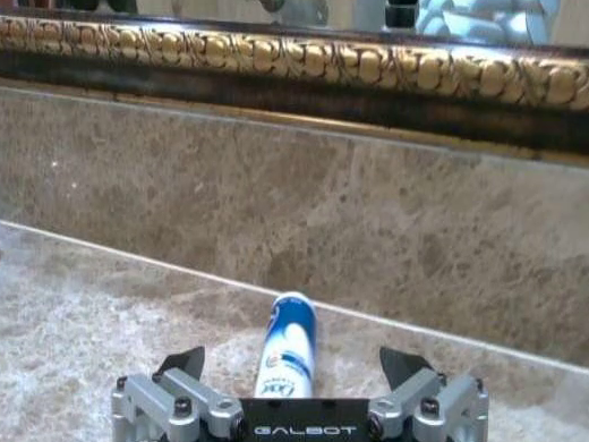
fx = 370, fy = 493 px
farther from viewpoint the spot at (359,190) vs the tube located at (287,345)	spot at (359,190)
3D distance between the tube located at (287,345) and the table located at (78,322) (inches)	7.7
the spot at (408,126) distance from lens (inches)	11.3
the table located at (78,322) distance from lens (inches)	12.3
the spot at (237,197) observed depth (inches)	13.3
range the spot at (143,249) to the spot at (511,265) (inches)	13.5
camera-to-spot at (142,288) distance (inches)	13.9
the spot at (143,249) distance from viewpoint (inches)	15.1
